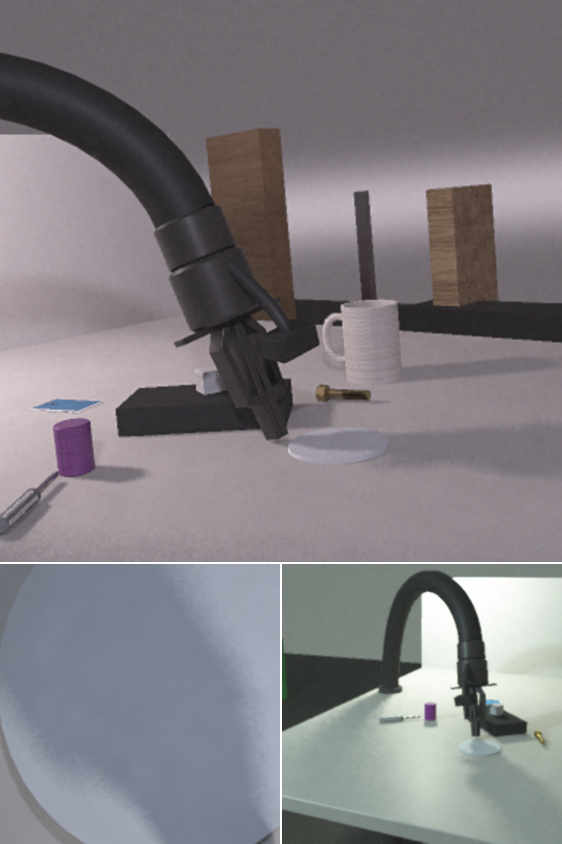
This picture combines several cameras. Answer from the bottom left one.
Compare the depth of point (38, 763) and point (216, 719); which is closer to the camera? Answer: Point (216, 719)
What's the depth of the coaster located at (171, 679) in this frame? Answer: 101 millimetres
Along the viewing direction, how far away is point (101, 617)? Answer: 110 millimetres
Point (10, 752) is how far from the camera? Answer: 122 millimetres
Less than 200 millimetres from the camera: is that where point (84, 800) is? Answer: Yes
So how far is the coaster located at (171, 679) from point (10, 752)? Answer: 55 millimetres
